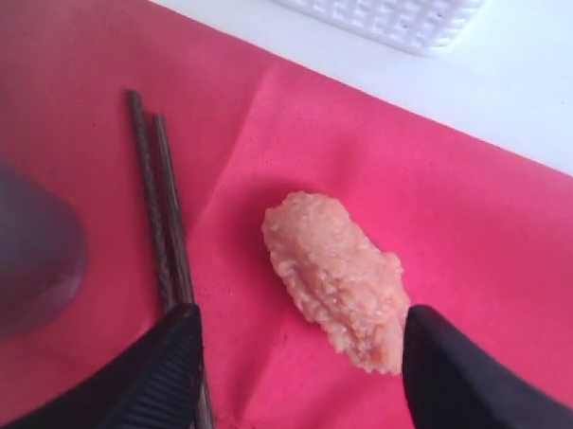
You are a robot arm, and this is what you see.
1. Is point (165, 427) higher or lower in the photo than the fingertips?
lower
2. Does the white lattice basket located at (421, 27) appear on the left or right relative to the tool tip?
right
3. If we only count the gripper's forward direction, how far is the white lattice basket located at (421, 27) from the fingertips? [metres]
0.084 metres
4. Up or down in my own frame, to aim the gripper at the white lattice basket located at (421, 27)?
up
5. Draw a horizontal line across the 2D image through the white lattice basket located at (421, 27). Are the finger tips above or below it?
below
